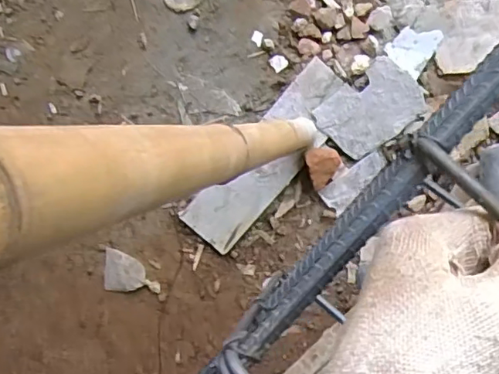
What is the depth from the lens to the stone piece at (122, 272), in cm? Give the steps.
Edges: (116, 249), (116, 292)
Real size parallel to the image plane ~ 11.3 cm
Size in the image = 292 - 249 = 43 px
Focal length ~ 550 px
Distance from the camera = focal length * real size / size in the image = 550 * 11.3 / 43 = 144.5 cm
